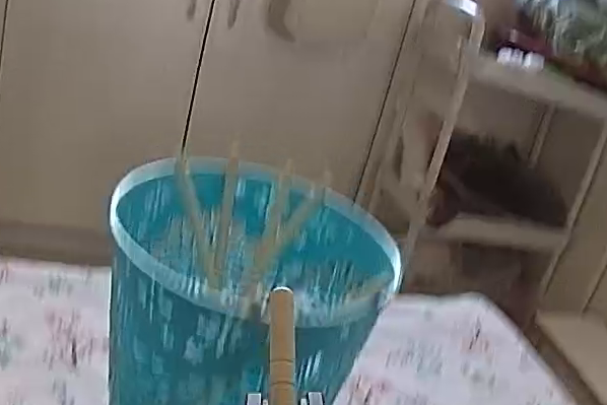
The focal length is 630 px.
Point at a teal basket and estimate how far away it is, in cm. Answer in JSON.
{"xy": [238, 347], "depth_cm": 22.9}
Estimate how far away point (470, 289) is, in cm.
119.1
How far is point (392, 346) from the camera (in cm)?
50.1
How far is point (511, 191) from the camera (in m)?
1.16
